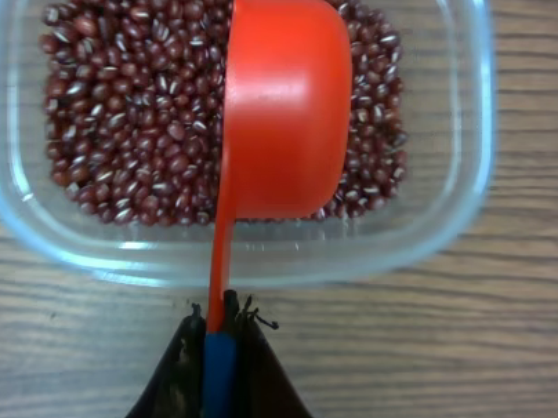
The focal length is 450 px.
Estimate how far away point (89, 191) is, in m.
0.161
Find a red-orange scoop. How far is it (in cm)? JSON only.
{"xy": [289, 64], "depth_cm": 9.8}
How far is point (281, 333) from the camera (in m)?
0.205
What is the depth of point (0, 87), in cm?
13.1
